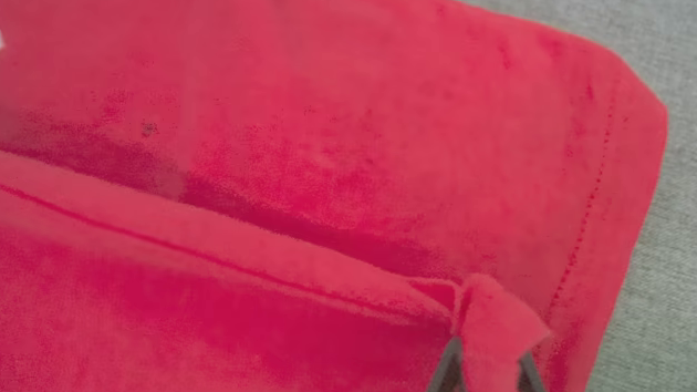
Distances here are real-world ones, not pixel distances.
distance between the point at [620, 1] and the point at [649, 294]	10.7 cm
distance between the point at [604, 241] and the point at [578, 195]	1.5 cm
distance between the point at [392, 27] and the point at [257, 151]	5.7 cm
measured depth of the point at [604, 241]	14.3 cm
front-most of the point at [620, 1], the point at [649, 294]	the point at [649, 294]
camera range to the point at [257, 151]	16.8 cm
